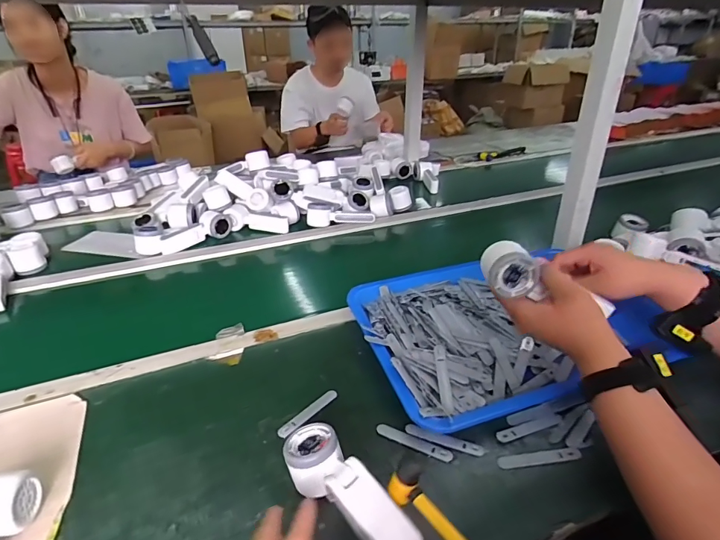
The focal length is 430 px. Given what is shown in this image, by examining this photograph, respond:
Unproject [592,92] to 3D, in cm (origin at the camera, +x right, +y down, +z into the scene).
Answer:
(40.6, -31.0, 74.1)

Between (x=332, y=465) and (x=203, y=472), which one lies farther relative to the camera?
(x=203, y=472)

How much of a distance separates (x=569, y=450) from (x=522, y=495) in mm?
86

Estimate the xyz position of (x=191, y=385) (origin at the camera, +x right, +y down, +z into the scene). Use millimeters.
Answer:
(-234, 160, 592)

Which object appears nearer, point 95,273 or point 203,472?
point 203,472

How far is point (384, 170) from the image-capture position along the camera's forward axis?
4.656ft

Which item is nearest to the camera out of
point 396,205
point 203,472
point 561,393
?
point 203,472

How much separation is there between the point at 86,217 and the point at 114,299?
0.873 feet

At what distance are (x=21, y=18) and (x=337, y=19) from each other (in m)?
1.038

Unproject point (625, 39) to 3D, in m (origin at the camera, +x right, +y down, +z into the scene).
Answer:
(0.421, -0.366, 0.675)

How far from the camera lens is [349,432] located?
535mm

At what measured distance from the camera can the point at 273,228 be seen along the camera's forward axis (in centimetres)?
106.2

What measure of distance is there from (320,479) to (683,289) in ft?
1.721

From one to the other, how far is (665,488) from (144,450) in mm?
560

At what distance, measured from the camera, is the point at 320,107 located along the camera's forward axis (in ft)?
6.292

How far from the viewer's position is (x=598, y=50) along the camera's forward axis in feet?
2.351

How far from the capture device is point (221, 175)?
110.9 centimetres

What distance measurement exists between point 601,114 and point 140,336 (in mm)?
1191

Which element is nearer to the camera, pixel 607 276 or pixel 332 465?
pixel 332 465

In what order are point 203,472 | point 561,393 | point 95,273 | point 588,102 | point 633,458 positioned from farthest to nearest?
point 95,273 → point 588,102 → point 561,393 → point 203,472 → point 633,458

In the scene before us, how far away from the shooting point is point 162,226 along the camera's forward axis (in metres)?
1.010

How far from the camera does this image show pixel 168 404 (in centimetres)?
56.3

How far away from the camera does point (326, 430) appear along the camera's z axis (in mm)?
469
